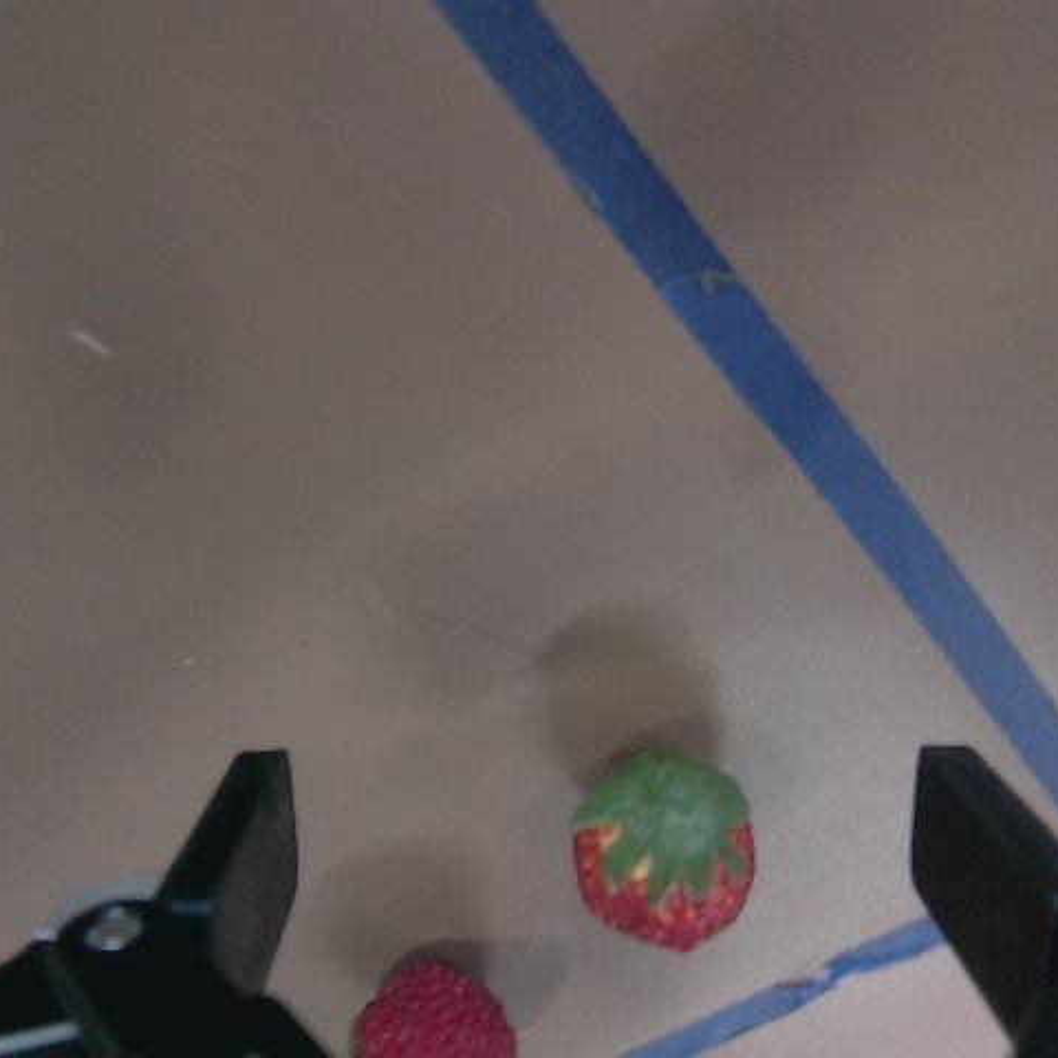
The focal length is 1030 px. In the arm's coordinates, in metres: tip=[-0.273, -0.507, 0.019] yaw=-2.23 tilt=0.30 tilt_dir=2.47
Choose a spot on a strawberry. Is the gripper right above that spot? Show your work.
Strawberry: pixel (666, 854)
Going straight down, the gripper lands at: (593, 690)
Offset right in the image ≈ 0.011 m
Offset up in the image ≈ -0.018 m
Image right, in the arm's axes = (cos(yaw), sin(yaw)) = (cos(-2.23), sin(-2.23)) = (-0.612, -0.790)
Image up, in the arm's axes = (-sin(yaw), cos(yaw)) = (0.790, -0.612)
Move = offset right × image right + offset up × image up = 0.011 × (-0.612, -0.790) + (-0.018) × (0.790, -0.612) = (-0.021, 0.002) m
Target = tip + move = (-0.273, -0.507) + (-0.021, 0.002) = (-0.294, -0.505) m
Length of the move = √((-0.021)² + 0.002²) = 0.021 m
Lined up (within 0.02 m)? 0.021 ≥ 0.02, so no
